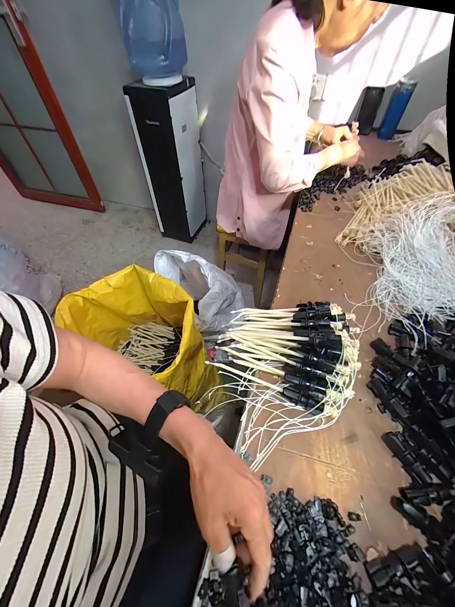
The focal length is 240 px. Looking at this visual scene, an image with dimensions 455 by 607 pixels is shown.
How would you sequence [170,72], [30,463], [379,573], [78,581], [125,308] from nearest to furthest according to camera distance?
[30,463], [78,581], [379,573], [125,308], [170,72]

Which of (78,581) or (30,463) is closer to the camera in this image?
(30,463)

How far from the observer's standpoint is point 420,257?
0.534 metres

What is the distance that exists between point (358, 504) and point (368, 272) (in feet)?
1.505

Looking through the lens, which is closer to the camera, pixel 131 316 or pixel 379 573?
pixel 379 573

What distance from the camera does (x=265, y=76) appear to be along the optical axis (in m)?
0.580

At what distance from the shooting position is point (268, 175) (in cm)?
68.6

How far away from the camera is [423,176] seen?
644mm

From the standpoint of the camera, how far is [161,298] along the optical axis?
2.309 ft

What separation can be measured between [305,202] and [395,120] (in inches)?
27.09

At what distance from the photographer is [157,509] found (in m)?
0.337

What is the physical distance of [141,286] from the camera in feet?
2.593

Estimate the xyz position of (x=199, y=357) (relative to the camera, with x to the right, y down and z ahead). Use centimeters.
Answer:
(-9.3, 18.1, 80.1)

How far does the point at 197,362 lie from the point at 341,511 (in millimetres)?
536

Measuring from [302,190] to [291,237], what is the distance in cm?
22.0

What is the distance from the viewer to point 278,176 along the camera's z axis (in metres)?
0.681

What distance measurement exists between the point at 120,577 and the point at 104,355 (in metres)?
0.244

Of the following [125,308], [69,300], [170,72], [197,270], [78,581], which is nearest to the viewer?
[78,581]

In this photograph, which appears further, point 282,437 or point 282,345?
point 282,345

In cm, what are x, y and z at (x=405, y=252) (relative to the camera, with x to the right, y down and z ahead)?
(40.9, -11.8, 55.0)

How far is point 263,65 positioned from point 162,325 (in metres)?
0.807

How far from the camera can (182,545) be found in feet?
1.200

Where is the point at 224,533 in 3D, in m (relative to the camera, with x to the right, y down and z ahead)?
(-0.002, 0.208, 0.217)
